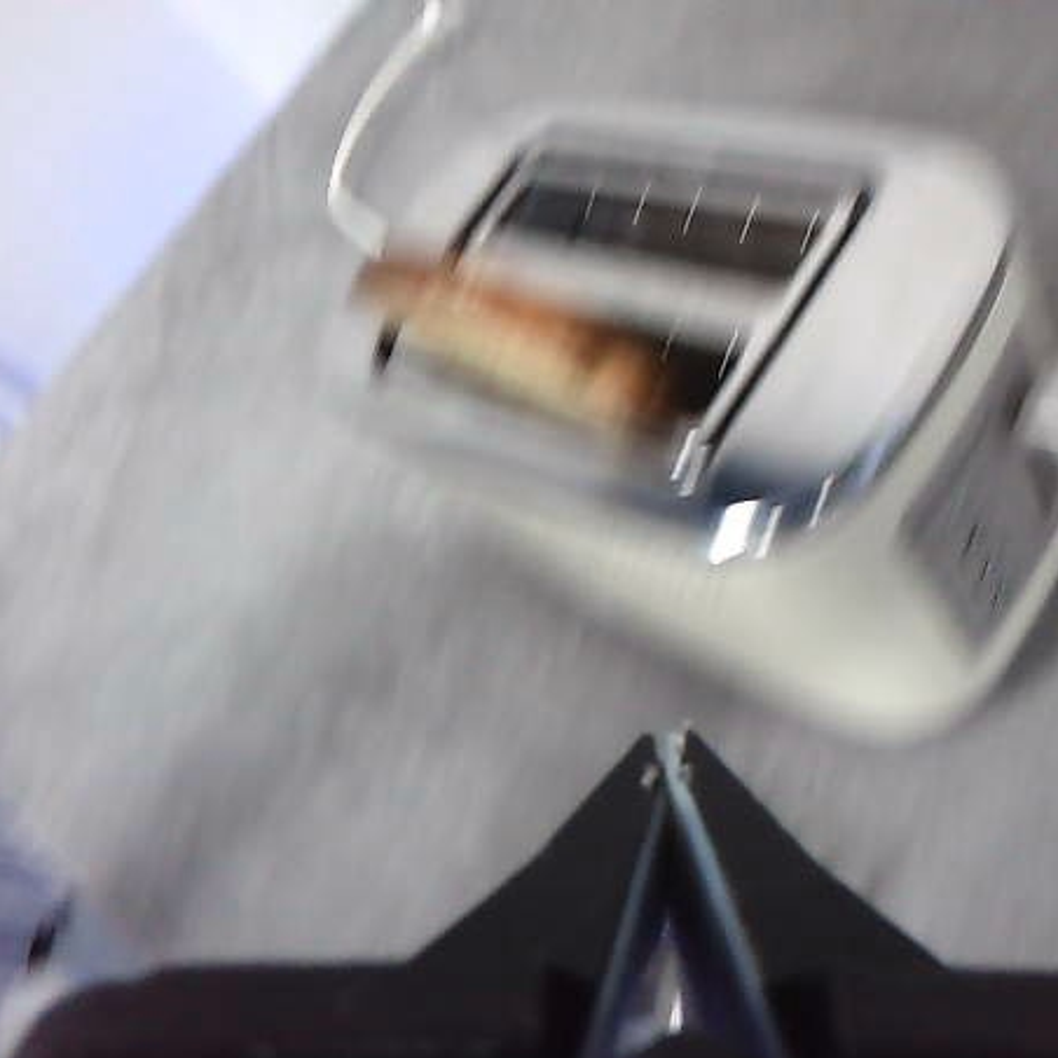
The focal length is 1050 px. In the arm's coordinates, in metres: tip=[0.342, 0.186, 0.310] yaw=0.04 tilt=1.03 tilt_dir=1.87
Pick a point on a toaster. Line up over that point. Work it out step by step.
Toaster: pixel (846, 525)
Where the gripper would land: below the picture
Offset right in the picture ≈ 0.003 m
Offset up in the picture ≈ 0.118 m
Picture right, in the arm's axes = (cos(yaw), sin(yaw)) = (cos(0.04), sin(0.04)) = (0.999, 0.040)
Picture up, in the arm's axes = (-sin(yaw), cos(yaw)) = (-0.040, 0.999)
Move = offset right · picture right + offset up · picture up = 0.003 · (0.999, 0.040) + 0.118 · (-0.040, 0.999) = (-0.002, 0.118) m
Target = tip + move = (0.342, 0.186) + (-0.002, 0.118) = (0.340, 0.304) m
Length of the move = √((-0.002)² + 0.118²) = 0.118 m
Lined up to begin with (within 0.02 m)? 0.118 ≥ 0.02, so no
